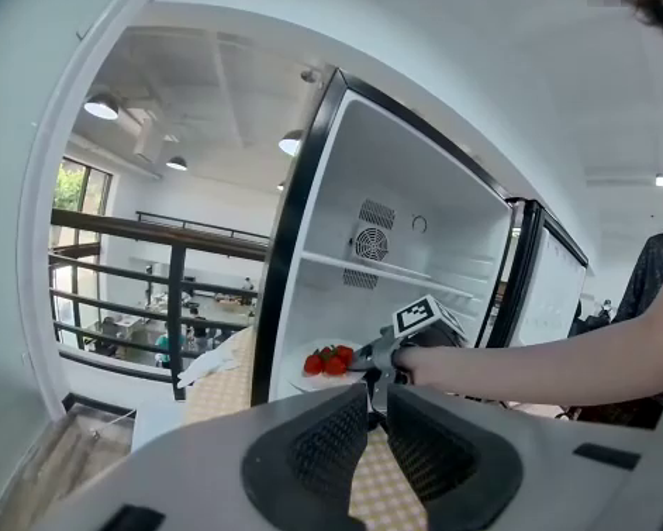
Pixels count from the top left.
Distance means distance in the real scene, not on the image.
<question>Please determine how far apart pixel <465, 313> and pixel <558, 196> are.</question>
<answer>119.6 inches</answer>
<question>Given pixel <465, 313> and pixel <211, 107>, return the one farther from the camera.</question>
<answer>pixel <211, 107></answer>
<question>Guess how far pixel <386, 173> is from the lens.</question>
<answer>14.4 inches</answer>
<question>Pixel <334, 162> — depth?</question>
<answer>14.3 inches</answer>
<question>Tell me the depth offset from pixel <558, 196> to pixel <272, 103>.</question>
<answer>66.1 inches</answer>
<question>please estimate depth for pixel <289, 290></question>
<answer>9.0 inches</answer>
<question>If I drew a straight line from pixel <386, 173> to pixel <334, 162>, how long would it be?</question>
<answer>3.8 inches</answer>
